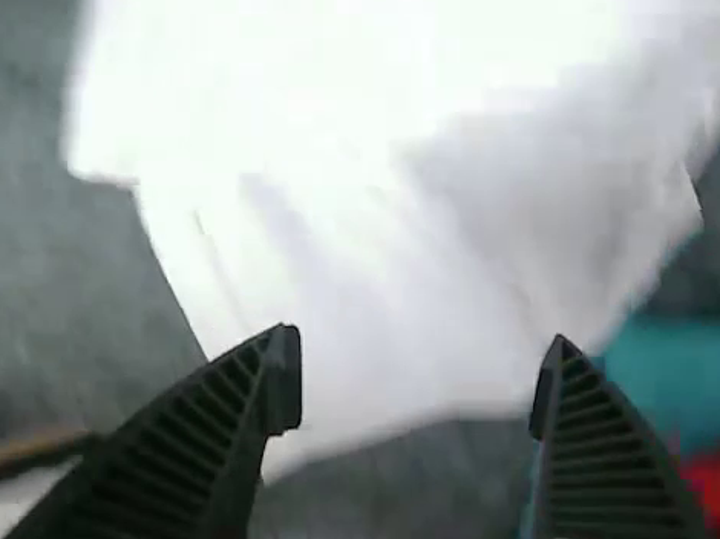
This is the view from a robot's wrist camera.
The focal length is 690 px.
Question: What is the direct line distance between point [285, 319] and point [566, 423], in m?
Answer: 0.129

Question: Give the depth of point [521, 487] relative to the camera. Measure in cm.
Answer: 25.1

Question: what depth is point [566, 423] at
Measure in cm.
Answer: 10.4

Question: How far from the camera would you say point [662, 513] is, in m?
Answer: 0.085

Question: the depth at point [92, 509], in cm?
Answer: 8.4

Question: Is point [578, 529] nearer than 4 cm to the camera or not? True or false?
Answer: false

